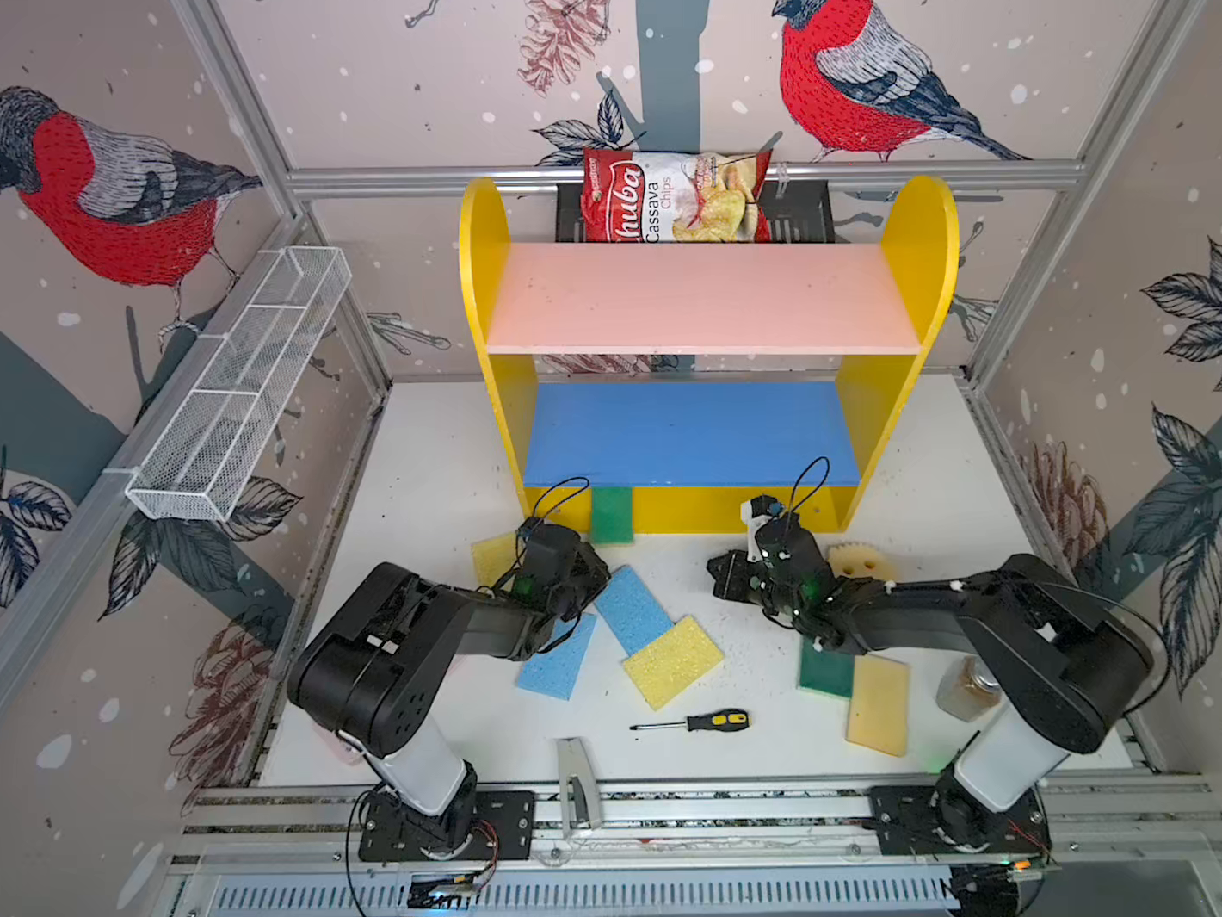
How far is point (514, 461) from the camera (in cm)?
86.1
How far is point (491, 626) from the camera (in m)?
0.618
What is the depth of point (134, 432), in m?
0.676
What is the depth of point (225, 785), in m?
0.824
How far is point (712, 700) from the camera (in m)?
0.852
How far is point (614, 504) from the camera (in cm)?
101.8
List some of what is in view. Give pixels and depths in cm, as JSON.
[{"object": "pale yellow sponge", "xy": [879, 686], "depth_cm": 84.3}, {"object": "aluminium rail", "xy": [1096, 818], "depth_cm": 76.2}, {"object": "white wire mesh basket", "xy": [197, 465], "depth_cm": 71.0}, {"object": "grey metal bracket", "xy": [572, 762], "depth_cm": 77.8}, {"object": "yellow cellulose sponge", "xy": [675, 659], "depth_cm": 86.8}, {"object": "black yellow screwdriver", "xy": [719, 719], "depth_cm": 80.8}]
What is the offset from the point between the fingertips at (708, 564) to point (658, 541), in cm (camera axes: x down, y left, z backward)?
-2.6, 7.3, -4.7
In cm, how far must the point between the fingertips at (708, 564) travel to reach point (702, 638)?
10.6
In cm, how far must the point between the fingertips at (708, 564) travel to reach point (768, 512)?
14.0
